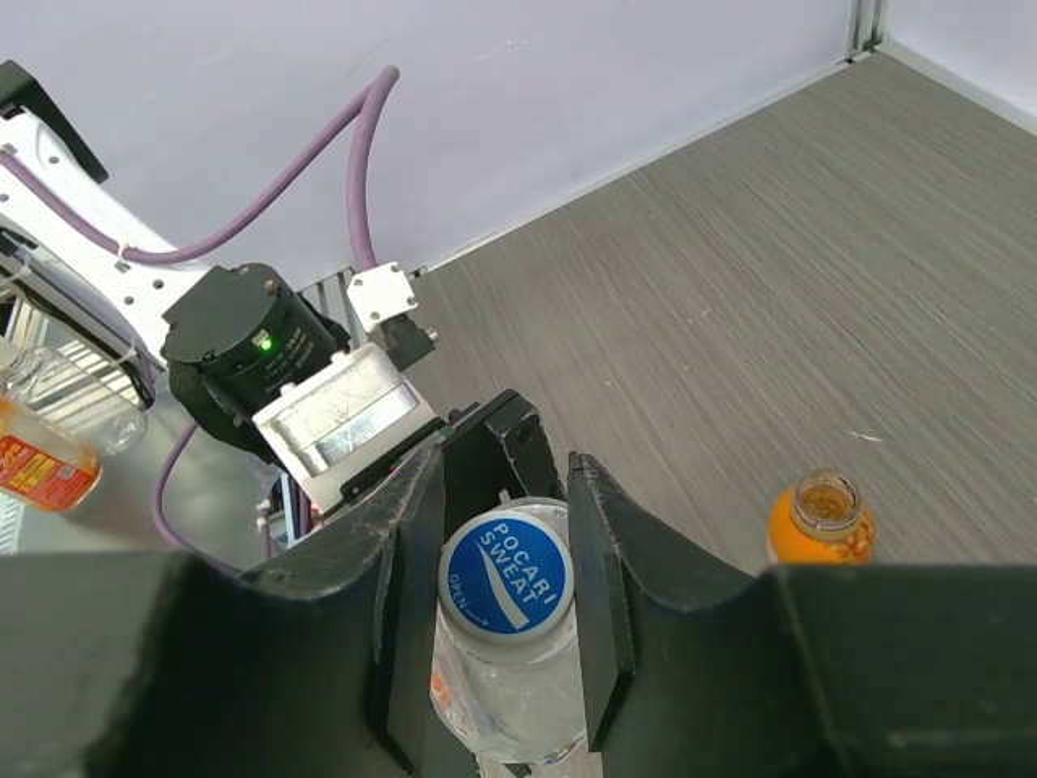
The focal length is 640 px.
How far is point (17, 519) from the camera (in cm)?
74.2
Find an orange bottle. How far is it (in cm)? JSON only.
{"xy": [822, 522], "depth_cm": 36.7}
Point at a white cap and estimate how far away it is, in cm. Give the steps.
Location: (506, 566)
Endpoints: (506, 509), (506, 642)
Apparent size = 642 - 509 = 133 px
True size ~ 2.6 cm
Distance = focal length * true size / apparent size = 640 * 2.6 / 133 = 12.5 cm
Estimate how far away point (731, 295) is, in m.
0.615
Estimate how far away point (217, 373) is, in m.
0.256
